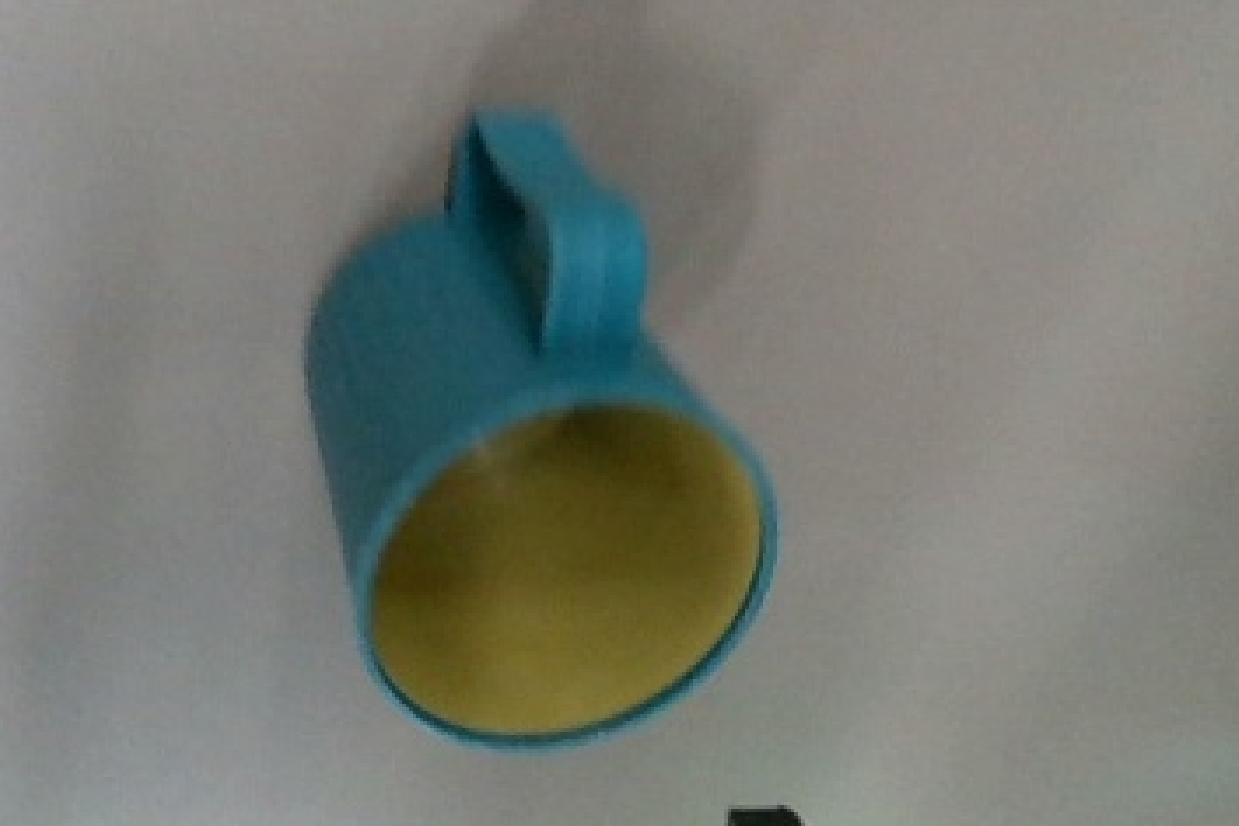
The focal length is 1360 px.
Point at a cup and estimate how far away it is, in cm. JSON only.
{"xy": [477, 418], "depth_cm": 22.0}
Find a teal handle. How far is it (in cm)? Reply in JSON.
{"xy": [558, 225], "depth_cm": 22.0}
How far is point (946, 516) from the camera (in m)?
0.376
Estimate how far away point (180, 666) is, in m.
0.352
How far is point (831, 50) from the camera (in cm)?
30.6
